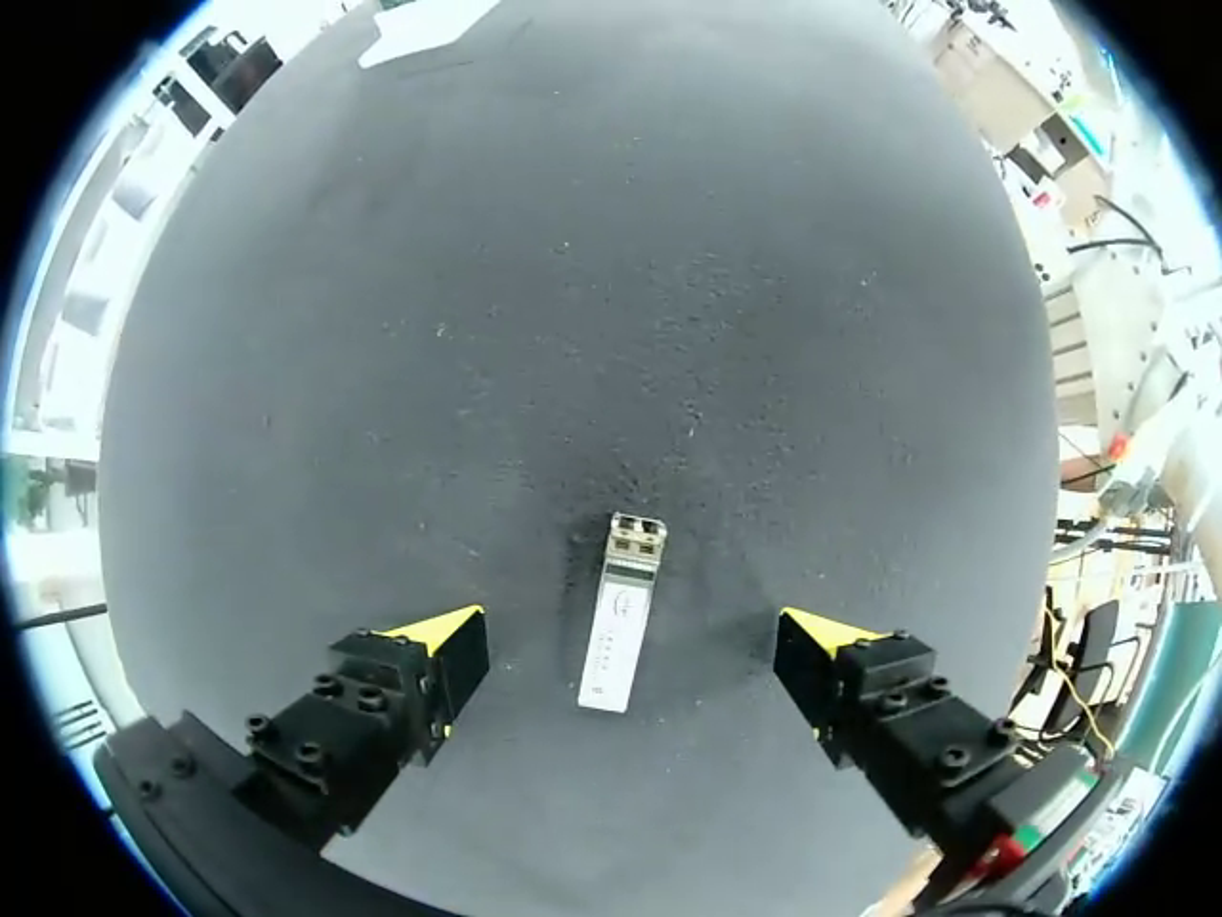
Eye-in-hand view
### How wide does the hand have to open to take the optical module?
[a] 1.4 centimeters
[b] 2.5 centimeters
a

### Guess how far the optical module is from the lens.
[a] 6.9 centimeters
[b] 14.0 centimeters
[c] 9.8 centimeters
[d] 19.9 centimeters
c

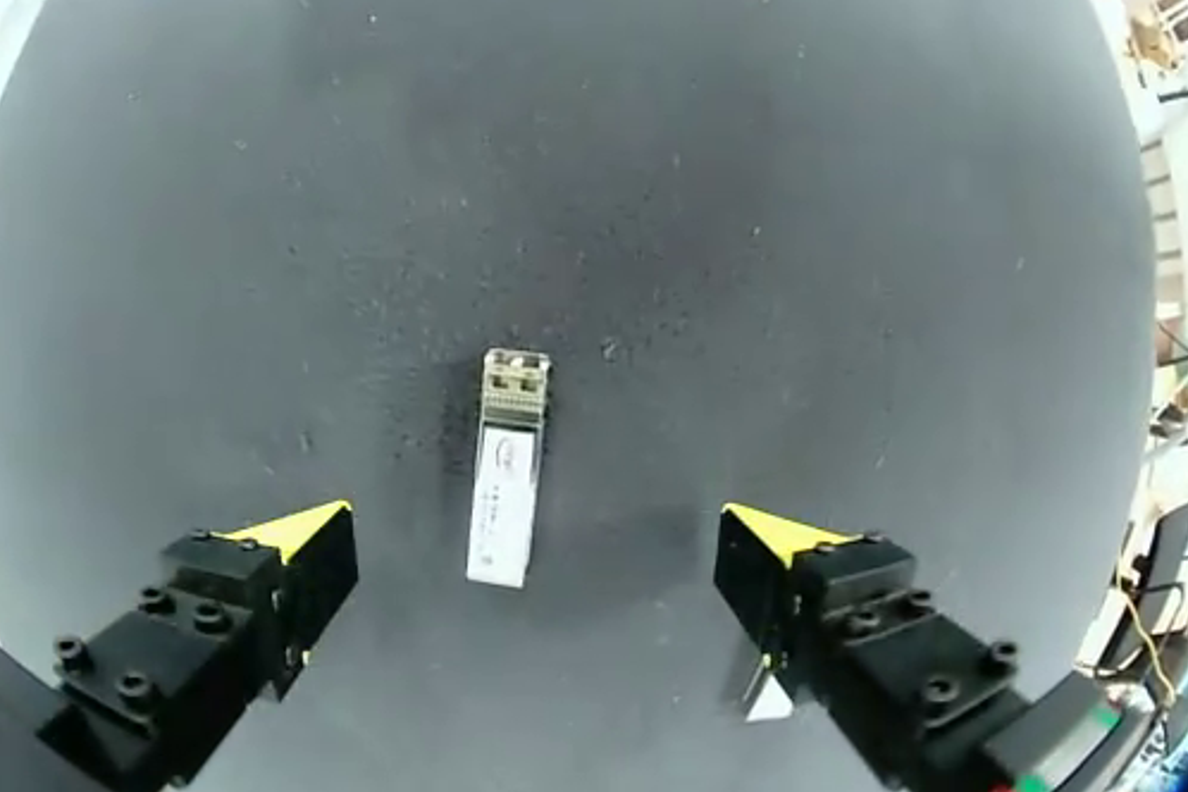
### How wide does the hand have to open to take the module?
1.4 centimeters

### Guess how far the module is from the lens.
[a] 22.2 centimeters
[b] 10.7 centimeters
b

